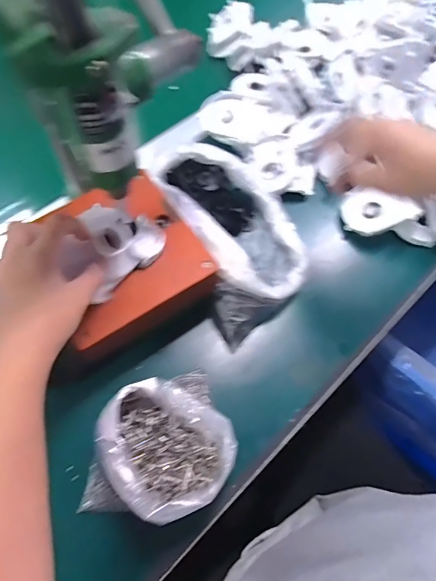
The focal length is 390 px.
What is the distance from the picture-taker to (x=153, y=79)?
0.264 meters

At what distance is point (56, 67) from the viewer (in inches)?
8.19

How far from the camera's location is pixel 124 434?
0.337m

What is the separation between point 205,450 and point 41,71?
0.301 metres

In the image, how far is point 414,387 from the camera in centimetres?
55.5

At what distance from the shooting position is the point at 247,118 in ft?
1.673

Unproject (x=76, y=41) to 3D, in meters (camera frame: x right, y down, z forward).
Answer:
(-0.074, -0.131, 0.202)

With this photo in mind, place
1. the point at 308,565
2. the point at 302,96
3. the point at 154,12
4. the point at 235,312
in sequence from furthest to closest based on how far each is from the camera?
the point at 302,96 > the point at 235,312 > the point at 308,565 > the point at 154,12

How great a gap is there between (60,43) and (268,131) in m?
0.366

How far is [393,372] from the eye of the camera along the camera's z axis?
56.4 cm

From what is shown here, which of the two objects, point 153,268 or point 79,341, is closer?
point 79,341

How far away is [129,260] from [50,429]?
0.176m

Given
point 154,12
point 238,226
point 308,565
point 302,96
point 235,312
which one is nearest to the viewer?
point 154,12

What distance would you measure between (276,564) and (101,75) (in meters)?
0.410

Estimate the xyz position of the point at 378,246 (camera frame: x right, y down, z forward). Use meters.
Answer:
(0.211, -0.058, 0.506)

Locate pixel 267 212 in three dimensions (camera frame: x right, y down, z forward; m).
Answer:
(0.061, -0.095, 0.473)

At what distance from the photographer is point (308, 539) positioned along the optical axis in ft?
1.154

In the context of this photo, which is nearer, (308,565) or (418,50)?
(308,565)

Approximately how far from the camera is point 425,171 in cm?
31.2

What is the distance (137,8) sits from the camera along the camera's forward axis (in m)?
0.273

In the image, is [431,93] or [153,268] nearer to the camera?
[153,268]

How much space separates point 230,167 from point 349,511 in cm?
38.0

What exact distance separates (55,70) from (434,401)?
1.924 ft
